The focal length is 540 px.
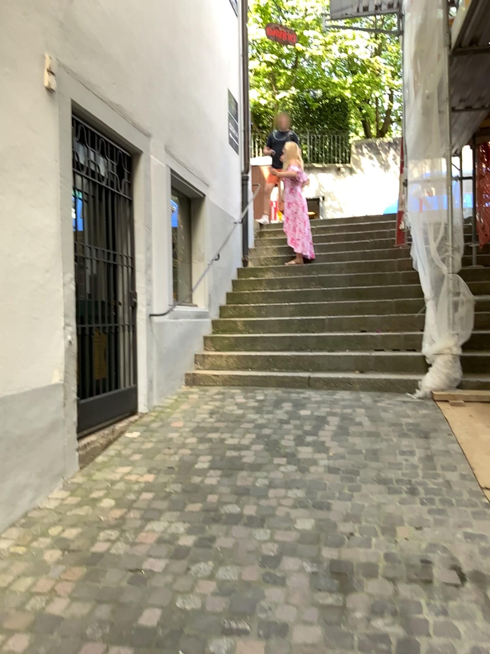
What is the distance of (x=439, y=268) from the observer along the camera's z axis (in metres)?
4.47

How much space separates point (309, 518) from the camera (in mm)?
2641

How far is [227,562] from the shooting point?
7.62 feet

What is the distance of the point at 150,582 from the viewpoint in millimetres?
2213

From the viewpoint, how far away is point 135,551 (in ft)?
8.04

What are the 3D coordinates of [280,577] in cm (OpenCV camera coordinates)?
(14, 102, 220)

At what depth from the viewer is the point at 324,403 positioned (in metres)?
4.41

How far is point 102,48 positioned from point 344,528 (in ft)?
11.2

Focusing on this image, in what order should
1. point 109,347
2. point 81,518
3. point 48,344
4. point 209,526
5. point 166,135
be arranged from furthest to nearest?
point 166,135 → point 109,347 → point 48,344 → point 81,518 → point 209,526

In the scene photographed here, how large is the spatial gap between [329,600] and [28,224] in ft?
7.56

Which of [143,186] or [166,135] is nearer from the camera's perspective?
[143,186]

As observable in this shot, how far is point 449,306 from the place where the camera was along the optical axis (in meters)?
4.43

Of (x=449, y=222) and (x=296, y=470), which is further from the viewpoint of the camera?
(x=449, y=222)

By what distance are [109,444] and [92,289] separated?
1.10 meters

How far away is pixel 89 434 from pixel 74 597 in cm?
161

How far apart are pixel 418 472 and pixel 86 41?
337 cm

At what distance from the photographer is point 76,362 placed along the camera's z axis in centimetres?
355

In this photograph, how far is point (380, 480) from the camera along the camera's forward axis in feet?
9.81

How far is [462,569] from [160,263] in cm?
344

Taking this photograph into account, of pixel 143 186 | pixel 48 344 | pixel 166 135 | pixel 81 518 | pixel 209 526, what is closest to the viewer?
pixel 209 526

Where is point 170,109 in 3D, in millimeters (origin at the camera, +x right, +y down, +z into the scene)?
(-684, -1961, 4965)

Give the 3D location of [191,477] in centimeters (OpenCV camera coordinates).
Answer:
(-32, 89, 318)

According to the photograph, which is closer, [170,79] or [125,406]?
[125,406]
